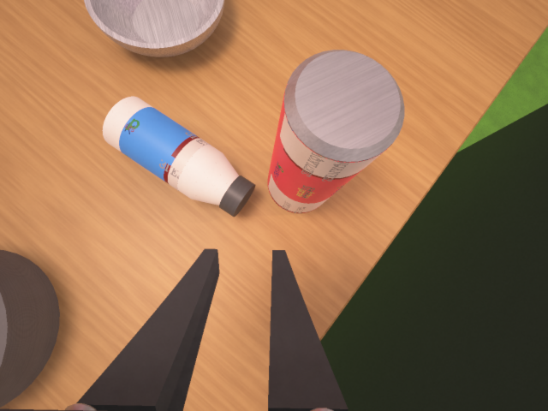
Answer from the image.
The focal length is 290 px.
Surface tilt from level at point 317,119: 0°
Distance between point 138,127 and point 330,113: 0.149 metres
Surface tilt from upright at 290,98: 46°
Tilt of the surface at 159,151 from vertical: 68°
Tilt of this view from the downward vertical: 12°
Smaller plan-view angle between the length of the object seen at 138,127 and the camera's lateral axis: 33°
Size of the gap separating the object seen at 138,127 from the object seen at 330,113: 0.011 metres
